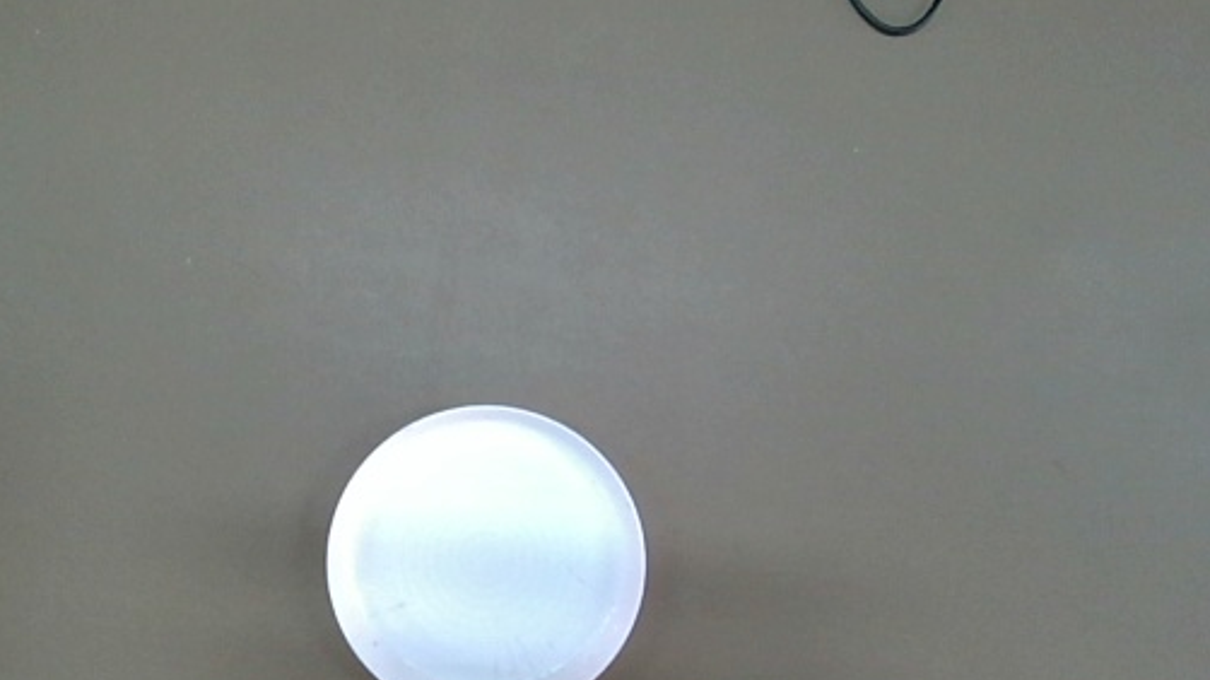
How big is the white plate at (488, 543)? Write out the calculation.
Physical size: about 18.4 cm
Edges: (375, 674), (596, 452)
Size in the image = sqrt((596 - 375)^2 + (674 - 452)^2) = 313 px
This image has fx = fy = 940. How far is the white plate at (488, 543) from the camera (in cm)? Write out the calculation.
Distance = focal length * physical size / size in the image = 940 * 18.4 / 313 = 55.3 cm
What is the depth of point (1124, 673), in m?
0.554
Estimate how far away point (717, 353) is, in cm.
54.8
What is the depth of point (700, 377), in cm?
54.9
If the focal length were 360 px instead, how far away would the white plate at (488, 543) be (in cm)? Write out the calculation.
Distance = focal length * physical size / size in the image = 360 * 18.4 / 313 = 21.2 cm
